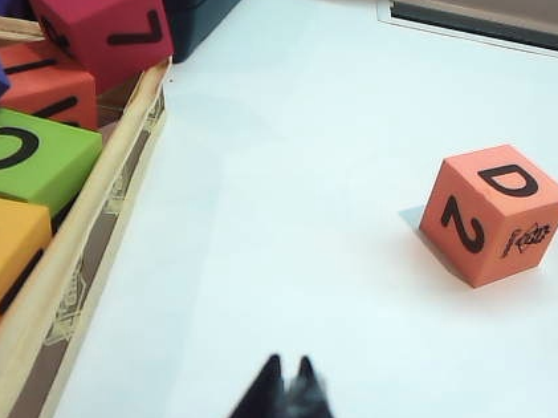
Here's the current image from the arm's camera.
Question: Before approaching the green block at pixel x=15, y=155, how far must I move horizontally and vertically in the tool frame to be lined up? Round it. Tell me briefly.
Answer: Shift 5 inches to the left and 2 inches down.

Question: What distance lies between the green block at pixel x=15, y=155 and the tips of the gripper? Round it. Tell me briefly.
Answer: roughly 8 inches

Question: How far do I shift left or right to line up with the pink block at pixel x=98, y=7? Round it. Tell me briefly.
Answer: It's 5 inches to the left.

